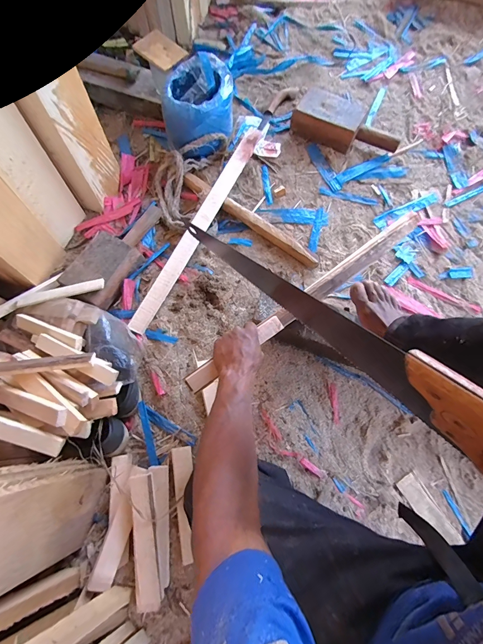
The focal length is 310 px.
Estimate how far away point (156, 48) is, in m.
0.81
